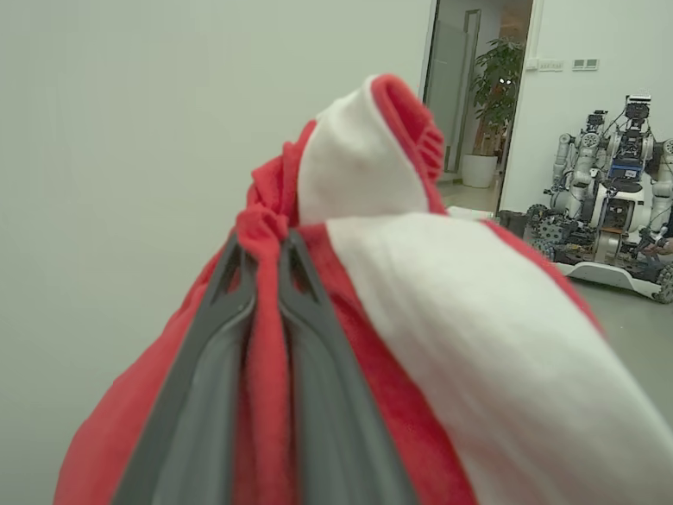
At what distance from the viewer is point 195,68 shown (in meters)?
0.474

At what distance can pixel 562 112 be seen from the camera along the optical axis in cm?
343.7

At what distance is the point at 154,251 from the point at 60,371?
191 mm

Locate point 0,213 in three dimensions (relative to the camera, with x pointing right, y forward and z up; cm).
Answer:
(-35.2, 38.2, 3.9)

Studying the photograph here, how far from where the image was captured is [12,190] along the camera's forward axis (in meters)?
0.385

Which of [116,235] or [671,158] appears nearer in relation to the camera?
[116,235]

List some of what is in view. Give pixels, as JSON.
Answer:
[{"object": "red-and-white garment", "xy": [433, 326]}]

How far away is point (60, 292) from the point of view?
0.455 metres

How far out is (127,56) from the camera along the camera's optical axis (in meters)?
0.423

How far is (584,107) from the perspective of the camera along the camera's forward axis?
131.99 inches

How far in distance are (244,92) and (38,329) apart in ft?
1.279

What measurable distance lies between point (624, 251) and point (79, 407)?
2995mm

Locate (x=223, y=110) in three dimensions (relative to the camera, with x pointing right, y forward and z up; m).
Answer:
(-0.142, 0.514, 0.182)

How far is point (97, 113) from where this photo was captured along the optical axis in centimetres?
42.6

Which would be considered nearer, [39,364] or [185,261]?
[39,364]

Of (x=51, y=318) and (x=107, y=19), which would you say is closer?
(x=107, y=19)

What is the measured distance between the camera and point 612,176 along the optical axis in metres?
2.857

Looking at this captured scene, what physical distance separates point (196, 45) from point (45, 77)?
0.577 feet
